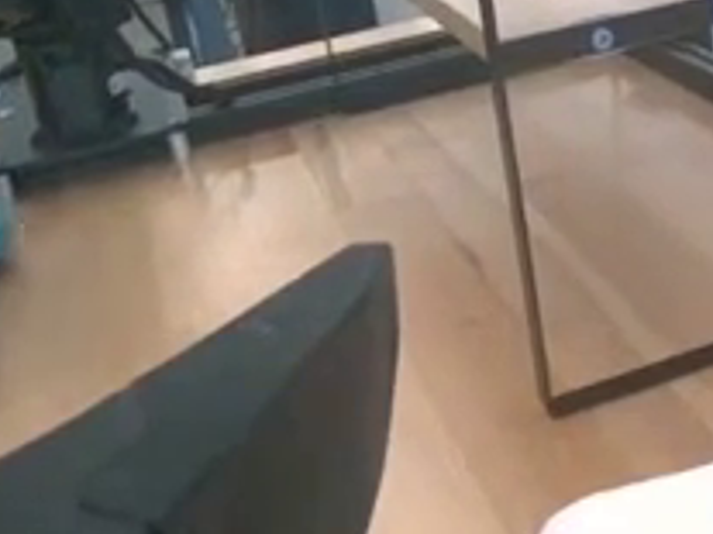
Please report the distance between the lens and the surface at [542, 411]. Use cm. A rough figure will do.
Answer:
43 centimetres
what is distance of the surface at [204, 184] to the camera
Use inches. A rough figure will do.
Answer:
28 inches
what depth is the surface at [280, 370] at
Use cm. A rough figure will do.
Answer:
8 centimetres
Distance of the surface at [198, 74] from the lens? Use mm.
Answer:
843 millimetres
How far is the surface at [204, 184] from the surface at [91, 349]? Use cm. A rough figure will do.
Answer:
18 centimetres
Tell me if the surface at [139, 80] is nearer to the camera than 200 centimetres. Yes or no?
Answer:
Yes
